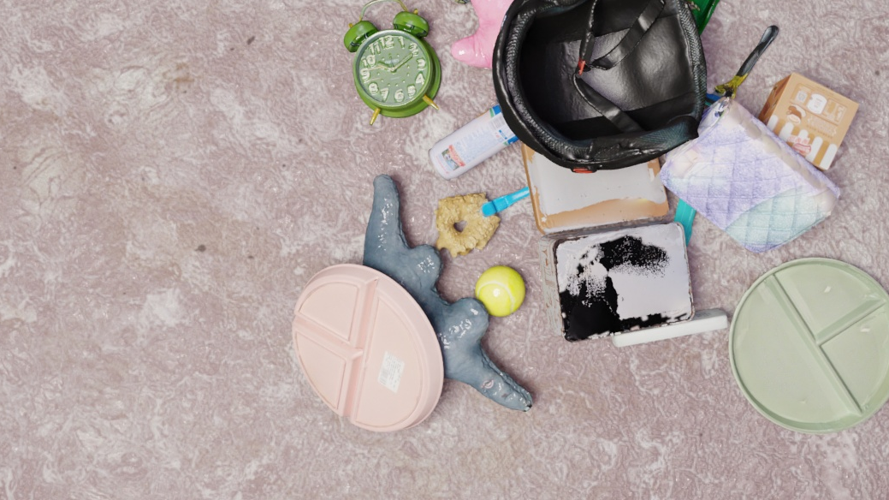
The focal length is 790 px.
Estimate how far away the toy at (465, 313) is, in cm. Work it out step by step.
Edge pixels: (373, 186), (531, 406)
Actual size parallel to the image plane ≈ 34.7 cm
Apparent size = √((531 − 373)² + (406 − 186)²) = 271 px
Depth = focal length × actual size ÷ apparent size = 790 × 34.7 ÷ 271 = 101.2 cm
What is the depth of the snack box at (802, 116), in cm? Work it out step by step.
Edge pixels: (767, 98), (844, 137)
Actual size parallel to the image plane ≈ 11.1 cm
Apparent size = √((844 − 767)² + (137 − 98)²) = 86 px
Depth = focal length × actual size ÷ apparent size = 790 × 11.1 ÷ 86 = 102.0 cm
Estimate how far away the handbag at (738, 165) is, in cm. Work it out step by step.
Edge pixels: (705, 110), (829, 215)
Actual size parallel to the image plane ≈ 20.2 cm
Apparent size = √((829 − 705)² + (215 − 110)²) = 162 px
Depth = focal length × actual size ÷ apparent size = 790 × 20.2 ÷ 162 = 98.5 cm
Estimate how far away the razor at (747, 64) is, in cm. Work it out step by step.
Edge pixels: (778, 27), (707, 105)
Actual size parallel to the image plane ≈ 14.0 cm
Apparent size = √((778 − 707)² + (105 − 27)²) = 105 px
Depth = focal length × actual size ÷ apparent size = 790 × 14.0 ÷ 105 = 105.3 cm
